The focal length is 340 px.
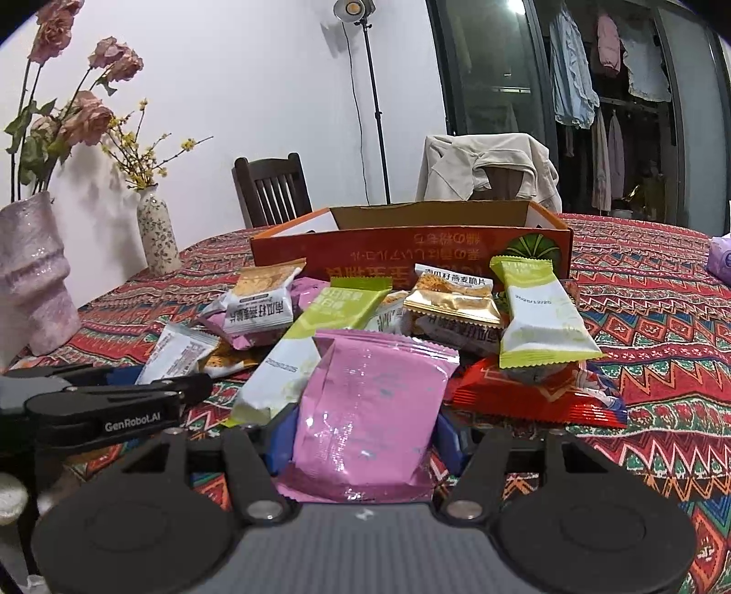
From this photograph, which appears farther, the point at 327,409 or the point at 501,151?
the point at 501,151

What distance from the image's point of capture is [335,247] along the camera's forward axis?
0.324 metres

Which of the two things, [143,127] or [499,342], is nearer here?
[499,342]

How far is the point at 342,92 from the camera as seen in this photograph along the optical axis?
1.583 m

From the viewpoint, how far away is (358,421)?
12.1 cm

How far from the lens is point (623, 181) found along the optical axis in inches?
89.79

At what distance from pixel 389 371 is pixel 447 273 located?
15.0 cm

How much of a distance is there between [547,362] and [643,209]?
4093 mm

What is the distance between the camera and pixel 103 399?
0.123m

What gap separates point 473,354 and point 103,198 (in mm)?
787

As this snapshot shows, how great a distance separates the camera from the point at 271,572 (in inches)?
1.56

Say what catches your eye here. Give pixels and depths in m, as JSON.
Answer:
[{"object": "open orange box", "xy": [411, 247], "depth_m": 0.302}, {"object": "pink packet", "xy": [370, 411], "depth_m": 0.123}]

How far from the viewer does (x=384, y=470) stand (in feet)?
0.364

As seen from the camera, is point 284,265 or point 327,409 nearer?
point 327,409

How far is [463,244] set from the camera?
0.287 m

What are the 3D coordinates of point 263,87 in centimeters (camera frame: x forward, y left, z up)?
(102.2, 39.6, 93.8)

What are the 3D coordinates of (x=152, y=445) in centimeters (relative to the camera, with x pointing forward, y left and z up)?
(7.4, 5.7, -3.1)

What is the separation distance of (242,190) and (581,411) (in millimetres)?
1095
